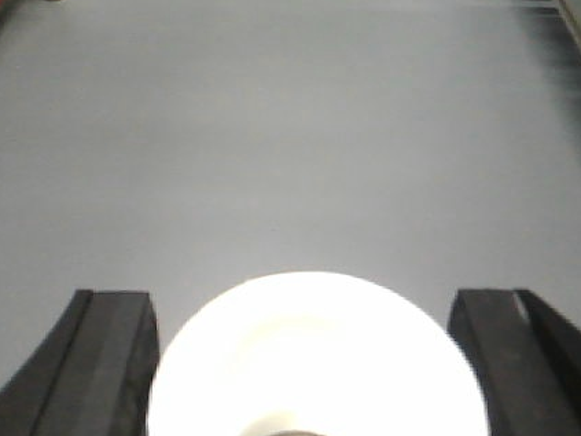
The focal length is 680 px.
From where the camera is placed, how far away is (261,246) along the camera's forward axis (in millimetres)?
1571

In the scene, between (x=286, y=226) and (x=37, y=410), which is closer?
(x=37, y=410)

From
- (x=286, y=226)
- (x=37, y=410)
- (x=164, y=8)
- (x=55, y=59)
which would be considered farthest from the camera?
(x=164, y=8)

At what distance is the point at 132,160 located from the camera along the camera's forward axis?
1.74 m

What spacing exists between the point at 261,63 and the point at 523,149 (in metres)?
0.80

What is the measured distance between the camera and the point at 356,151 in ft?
5.88

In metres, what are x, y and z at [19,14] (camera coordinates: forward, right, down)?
(2.176, -0.875, -0.659)

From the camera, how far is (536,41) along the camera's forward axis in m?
2.16

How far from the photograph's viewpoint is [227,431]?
0.369ft

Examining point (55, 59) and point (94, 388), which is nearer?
point (94, 388)

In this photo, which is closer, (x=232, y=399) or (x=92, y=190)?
(x=232, y=399)

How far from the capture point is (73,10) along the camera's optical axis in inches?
86.78

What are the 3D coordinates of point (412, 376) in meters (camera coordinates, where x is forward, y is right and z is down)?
(0.114, 0.020, 0.026)

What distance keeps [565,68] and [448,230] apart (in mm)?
816

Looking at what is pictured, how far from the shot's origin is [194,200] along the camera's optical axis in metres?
1.66

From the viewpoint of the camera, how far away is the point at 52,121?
1836 mm

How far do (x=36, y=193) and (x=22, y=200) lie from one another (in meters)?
0.03

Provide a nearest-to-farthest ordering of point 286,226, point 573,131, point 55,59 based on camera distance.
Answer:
point 286,226
point 573,131
point 55,59

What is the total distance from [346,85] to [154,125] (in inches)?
22.49

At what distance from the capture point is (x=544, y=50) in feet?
6.99

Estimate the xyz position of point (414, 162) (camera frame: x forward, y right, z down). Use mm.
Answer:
(1768, 324, -144)

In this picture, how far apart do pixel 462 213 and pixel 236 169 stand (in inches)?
22.50

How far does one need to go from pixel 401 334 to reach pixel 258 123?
69.29 inches
